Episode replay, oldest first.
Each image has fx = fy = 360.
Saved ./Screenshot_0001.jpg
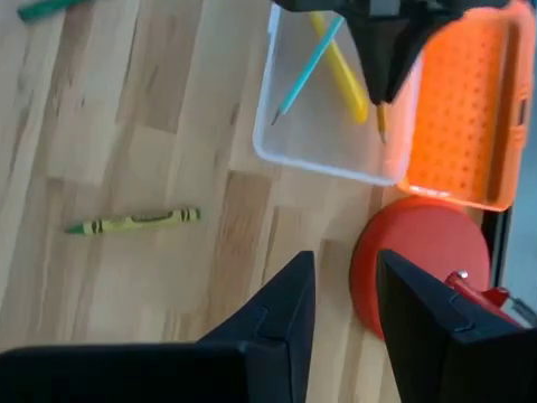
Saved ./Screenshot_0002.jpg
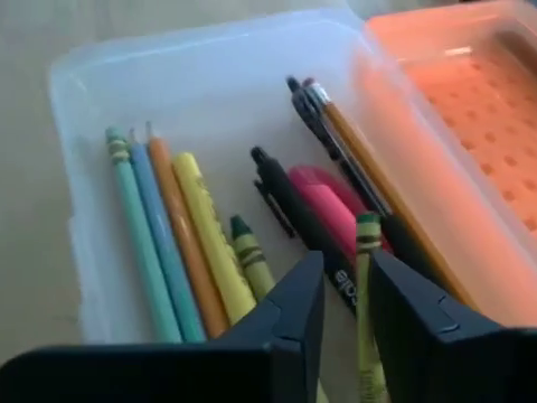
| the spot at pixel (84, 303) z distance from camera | 5.3 in. |
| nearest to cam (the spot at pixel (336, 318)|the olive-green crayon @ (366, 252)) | The olive-green crayon @ (366, 252). |
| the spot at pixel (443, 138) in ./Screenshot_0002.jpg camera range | 5.4 in. |
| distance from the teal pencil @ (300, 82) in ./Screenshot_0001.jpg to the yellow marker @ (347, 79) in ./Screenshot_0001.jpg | 1.7 in. |
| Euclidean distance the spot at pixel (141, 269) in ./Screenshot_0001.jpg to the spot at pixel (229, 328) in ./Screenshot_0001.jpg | 9.4 in. |
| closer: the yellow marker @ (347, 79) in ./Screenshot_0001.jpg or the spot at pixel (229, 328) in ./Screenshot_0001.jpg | The spot at pixel (229, 328) in ./Screenshot_0001.jpg. |
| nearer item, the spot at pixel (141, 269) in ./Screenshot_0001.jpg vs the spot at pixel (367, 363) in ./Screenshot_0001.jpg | The spot at pixel (141, 269) in ./Screenshot_0001.jpg. |
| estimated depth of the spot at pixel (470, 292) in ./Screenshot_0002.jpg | 5.1 in. |
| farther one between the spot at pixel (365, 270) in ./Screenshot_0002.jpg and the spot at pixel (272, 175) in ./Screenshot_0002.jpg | The spot at pixel (272, 175) in ./Screenshot_0002.jpg. |
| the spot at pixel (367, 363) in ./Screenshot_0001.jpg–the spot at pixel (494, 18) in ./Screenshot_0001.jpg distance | 15.0 in. |
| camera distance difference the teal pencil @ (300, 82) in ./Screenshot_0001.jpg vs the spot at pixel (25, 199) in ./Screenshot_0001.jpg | 1.8 in. |
